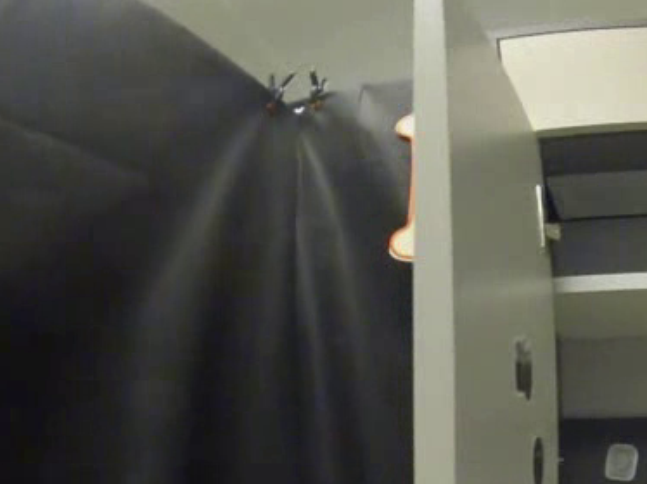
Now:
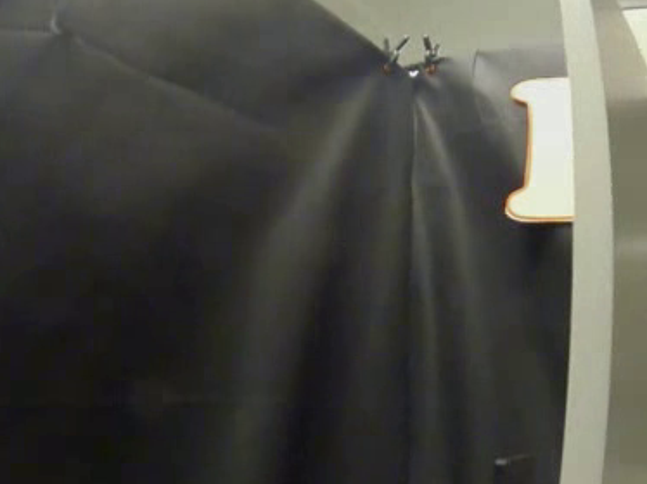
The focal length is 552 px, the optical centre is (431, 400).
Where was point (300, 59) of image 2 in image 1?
[179, 101]
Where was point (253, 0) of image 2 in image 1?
[133, 41]
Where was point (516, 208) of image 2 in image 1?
[399, 247]
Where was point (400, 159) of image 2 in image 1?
[284, 202]
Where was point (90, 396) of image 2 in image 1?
out of view
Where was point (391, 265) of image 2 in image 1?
[276, 310]
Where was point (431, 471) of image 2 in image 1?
out of view
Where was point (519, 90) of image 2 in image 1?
[403, 125]
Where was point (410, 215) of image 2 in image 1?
[294, 257]
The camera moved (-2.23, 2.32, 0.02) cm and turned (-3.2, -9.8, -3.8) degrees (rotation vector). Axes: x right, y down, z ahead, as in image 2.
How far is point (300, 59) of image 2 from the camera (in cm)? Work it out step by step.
Same point in image 1: (179, 101)
Lens distortion: too large to triangulate
Estimated depth ~ 62.4 cm
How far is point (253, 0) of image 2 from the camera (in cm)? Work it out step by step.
Same point in image 1: (133, 41)
Lens distortion: too large to triangulate
Estimated depth ~ 52.4 cm
